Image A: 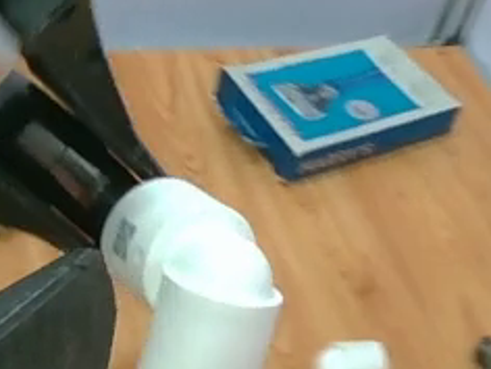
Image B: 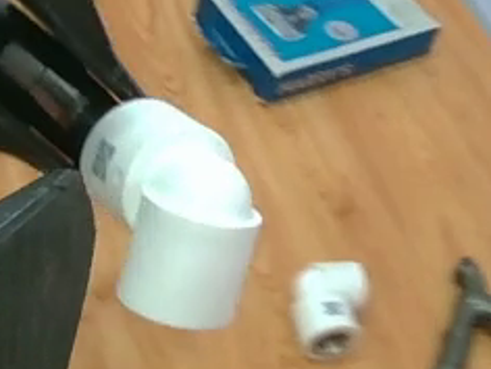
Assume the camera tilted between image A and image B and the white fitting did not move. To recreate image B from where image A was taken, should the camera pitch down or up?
Down.
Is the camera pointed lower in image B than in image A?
Yes.
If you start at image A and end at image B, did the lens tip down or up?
Down.
